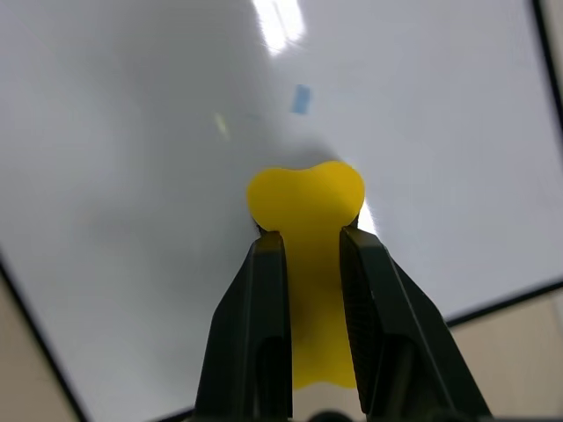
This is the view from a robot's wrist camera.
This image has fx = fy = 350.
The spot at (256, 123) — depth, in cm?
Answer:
It's 11.7 cm away.
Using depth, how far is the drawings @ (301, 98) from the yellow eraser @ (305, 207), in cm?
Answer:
approx 4.0 cm
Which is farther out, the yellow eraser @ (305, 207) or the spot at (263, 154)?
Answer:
The spot at (263, 154) is farther.
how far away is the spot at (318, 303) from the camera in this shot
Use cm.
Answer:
Looks like 9.6 cm.
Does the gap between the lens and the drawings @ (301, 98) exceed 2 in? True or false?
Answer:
True
